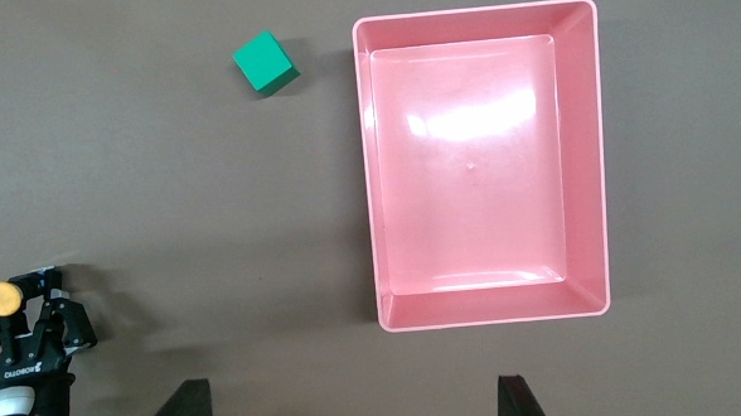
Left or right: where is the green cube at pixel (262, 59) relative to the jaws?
left
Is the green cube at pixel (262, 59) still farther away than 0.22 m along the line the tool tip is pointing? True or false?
True
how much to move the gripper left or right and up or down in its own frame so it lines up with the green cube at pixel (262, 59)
Left 0.122 m and up 0.177 m
